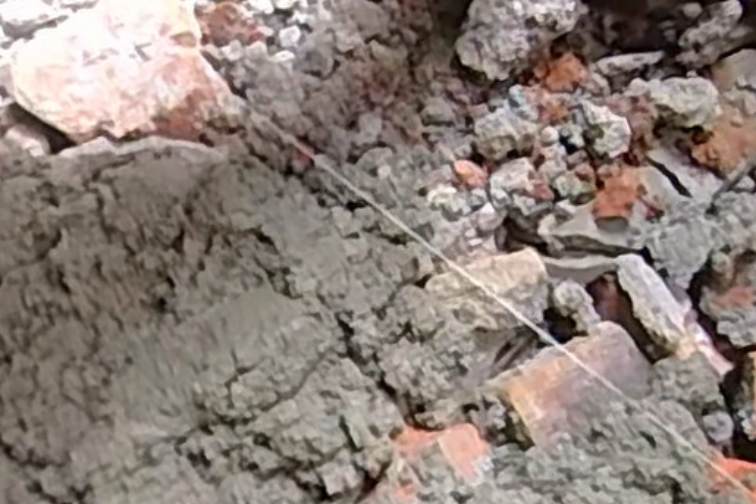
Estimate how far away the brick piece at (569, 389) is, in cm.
45.0
